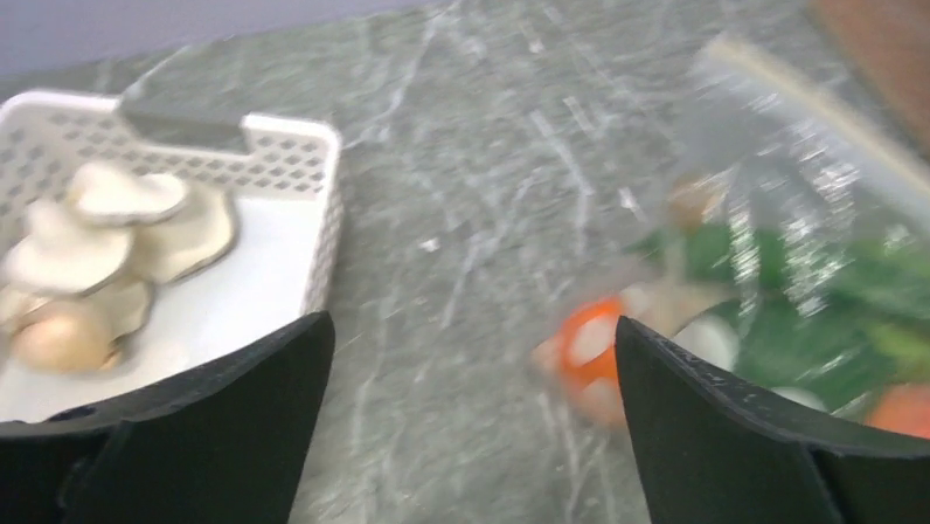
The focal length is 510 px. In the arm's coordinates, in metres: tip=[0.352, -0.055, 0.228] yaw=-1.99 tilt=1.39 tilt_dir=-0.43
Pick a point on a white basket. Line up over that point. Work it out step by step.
White basket: at (63, 129)
Spot straight below the gripper: (452, 446)
Offset right in the image ≈ -0.266 m
Offset up in the image ≈ 0.175 m
Image right, in the arm's axes = (cos(yaw), sin(yaw)) = (cos(-1.99), sin(-1.99)) = (-0.407, -0.913)
Image up, in the arm's axes = (-sin(yaw), cos(yaw)) = (0.913, -0.407)
Move = offset right * image right + offset up * image up = -0.266 * (-0.407, -0.913) + 0.175 * (0.913, -0.407) = (0.268, 0.172) m
New position = tip + move = (0.352, -0.055) + (0.268, 0.172) = (0.620, 0.117) m
Distance to move = sqrt(0.268^2 + 0.172^2) = 0.318 m
Lined up already (within 0.02 m)? 0.318 >= 0.02, so no
